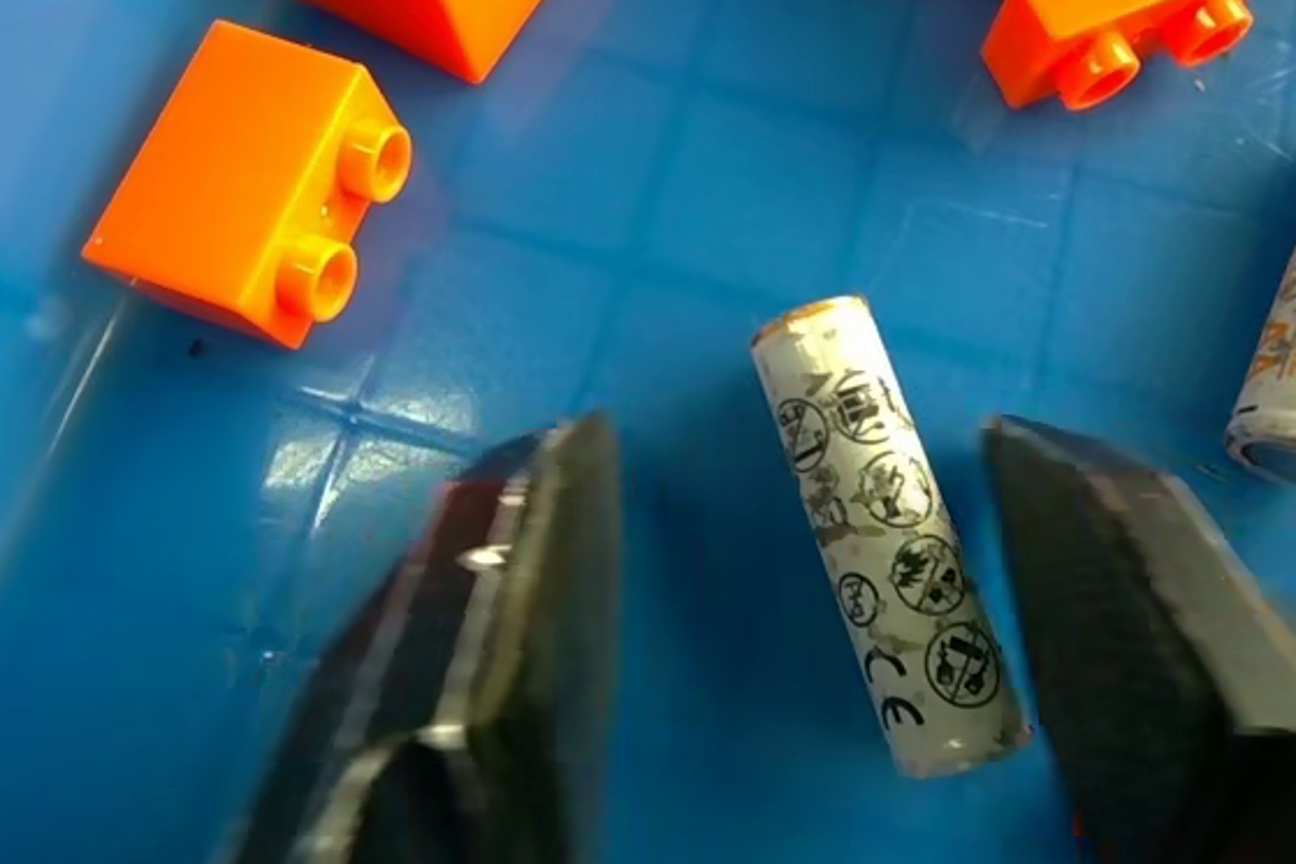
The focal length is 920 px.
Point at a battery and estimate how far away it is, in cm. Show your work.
Position in the image: (889, 533)
Edges: (800, 308), (970, 768)
Apparent size = sqrt((970 - 800)**2 + (768 - 308)**2) = 490 px
Actual size ~ 4.6 cm
Distance from the camera = focal length * actual size / apparent size = 920 * 4.6 / 490 = 8.6 cm
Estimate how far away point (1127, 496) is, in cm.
7.8
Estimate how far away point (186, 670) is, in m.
0.097
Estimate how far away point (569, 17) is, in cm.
11.8
